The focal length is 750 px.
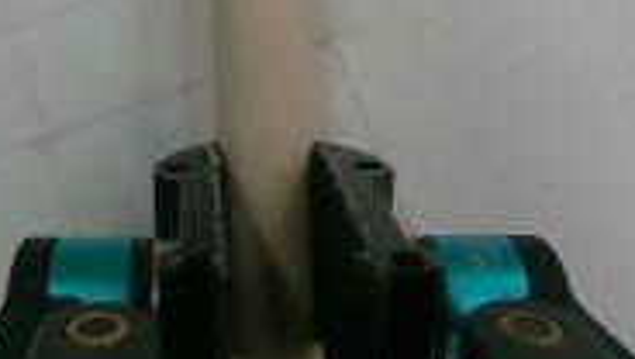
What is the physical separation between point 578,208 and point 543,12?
0.032 meters

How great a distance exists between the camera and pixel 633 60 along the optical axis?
12.8 cm

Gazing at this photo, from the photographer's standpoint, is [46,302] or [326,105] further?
[326,105]

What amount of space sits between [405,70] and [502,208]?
0.085ft

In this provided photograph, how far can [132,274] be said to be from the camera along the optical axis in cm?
7.3

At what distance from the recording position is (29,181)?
11.1 cm

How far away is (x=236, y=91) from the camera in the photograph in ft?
0.326

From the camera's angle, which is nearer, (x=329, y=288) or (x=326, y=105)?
(x=329, y=288)

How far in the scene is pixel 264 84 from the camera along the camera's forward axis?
9.9cm

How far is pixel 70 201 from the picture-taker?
4.37 inches

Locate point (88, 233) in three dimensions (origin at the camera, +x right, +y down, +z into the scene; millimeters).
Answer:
(-35, 8, 110)

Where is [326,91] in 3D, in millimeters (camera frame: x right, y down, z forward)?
(1, -14, 120)

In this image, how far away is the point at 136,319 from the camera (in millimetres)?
63

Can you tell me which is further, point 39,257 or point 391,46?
point 391,46

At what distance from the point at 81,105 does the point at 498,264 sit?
0.227 feet

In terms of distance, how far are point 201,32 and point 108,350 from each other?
0.071 m

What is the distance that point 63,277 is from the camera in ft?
0.236

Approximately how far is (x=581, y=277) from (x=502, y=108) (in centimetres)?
2.8

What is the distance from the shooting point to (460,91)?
0.123 meters

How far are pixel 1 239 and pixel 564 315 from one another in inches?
3.11

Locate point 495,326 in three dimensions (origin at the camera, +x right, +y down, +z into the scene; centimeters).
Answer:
(1.5, 1.3, 6.8)
